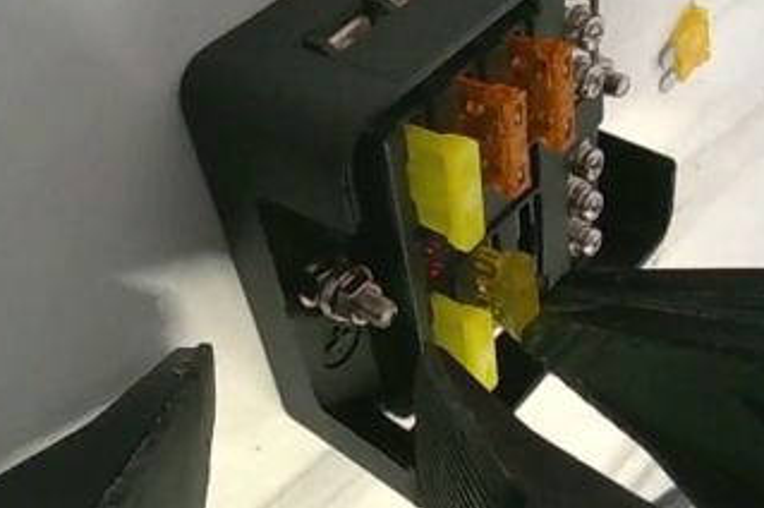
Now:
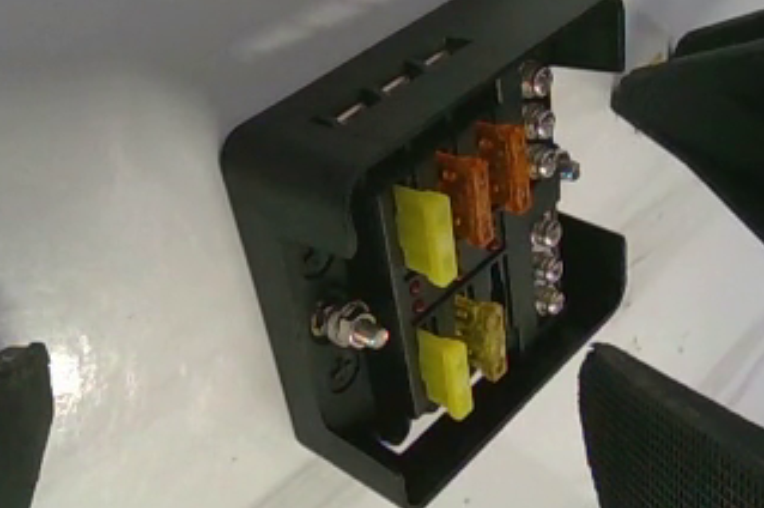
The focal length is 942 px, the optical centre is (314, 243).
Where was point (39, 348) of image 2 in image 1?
moved
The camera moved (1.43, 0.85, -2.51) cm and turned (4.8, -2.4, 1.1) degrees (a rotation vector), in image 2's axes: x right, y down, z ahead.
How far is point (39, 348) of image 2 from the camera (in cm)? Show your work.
In image 1: it moved, so can't triangulate
Depth by eye ≈ 14.6 cm
